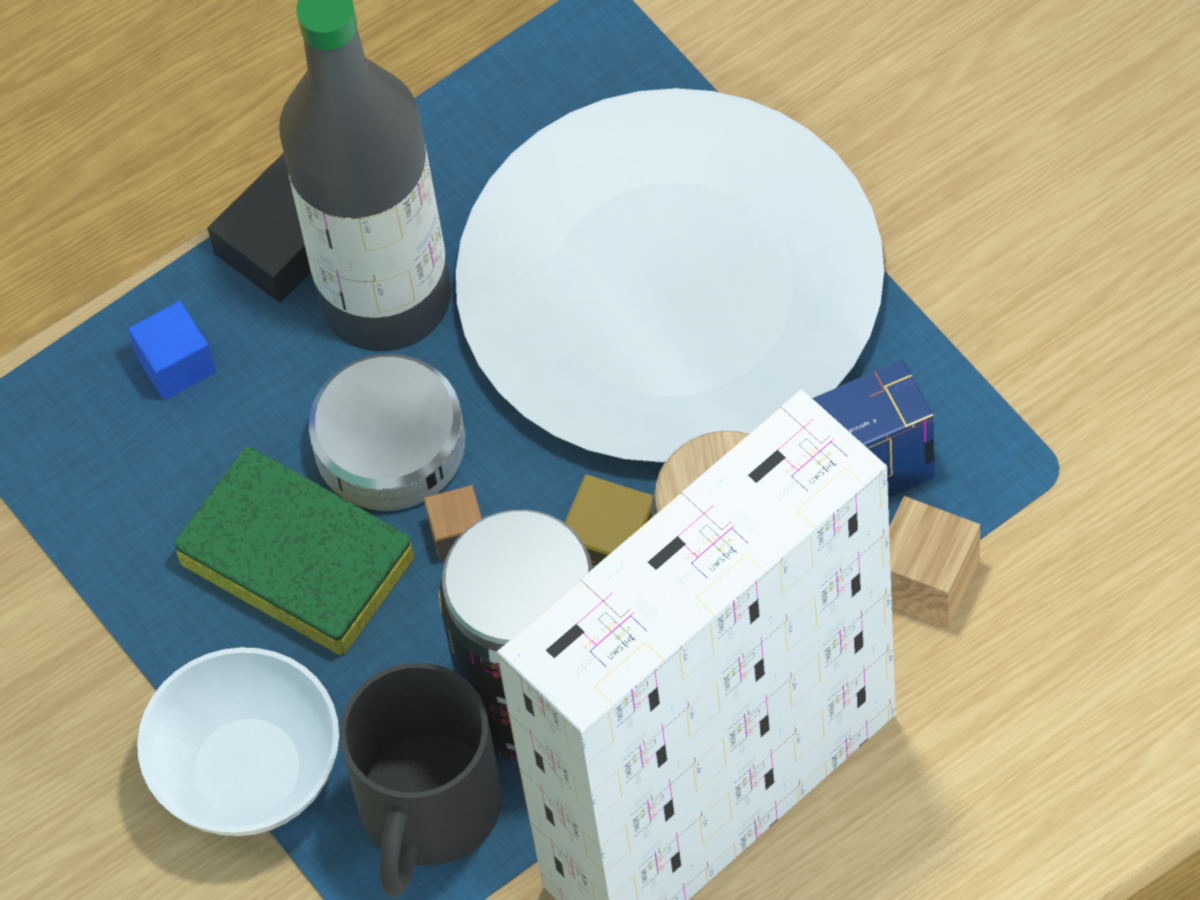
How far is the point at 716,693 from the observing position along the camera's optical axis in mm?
2530

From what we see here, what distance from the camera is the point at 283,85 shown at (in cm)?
387.8

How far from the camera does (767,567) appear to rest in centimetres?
246.7

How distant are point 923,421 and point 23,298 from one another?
1.223 m

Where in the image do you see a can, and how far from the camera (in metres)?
[387, 432], 2.810 metres

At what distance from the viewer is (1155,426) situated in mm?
2822

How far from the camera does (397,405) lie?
2.818 meters

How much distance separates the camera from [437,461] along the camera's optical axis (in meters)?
2.802

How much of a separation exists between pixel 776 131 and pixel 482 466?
262 millimetres

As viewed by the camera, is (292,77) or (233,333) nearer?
(233,333)

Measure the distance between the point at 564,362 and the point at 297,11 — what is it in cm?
32.1

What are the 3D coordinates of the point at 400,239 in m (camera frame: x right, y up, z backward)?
(-0.109, 0.115, -2.775)

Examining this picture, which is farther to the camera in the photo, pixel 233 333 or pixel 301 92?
pixel 233 333

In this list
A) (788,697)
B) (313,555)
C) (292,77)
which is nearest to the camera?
(788,697)

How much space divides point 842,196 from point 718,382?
132mm

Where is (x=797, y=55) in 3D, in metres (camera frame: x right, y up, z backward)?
(0.115, 0.229, -2.950)

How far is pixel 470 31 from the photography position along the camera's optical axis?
12.761ft

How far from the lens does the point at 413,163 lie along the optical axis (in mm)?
2730

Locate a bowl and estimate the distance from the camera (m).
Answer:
[238, 741], 2.763 m
